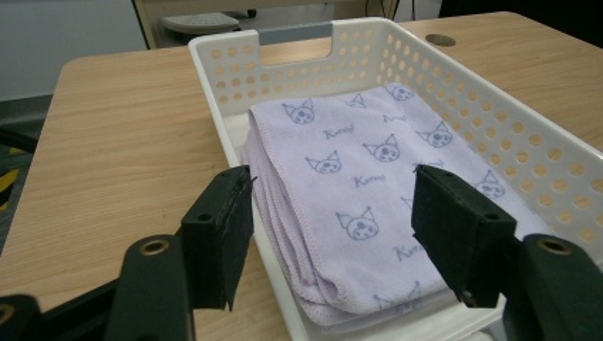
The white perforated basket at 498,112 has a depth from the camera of 23.2cm.
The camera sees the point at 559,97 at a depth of 38.7cm.
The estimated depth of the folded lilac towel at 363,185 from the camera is 22.7cm.
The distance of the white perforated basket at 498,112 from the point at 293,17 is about 206.2cm.
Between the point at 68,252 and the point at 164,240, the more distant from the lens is the point at 68,252.
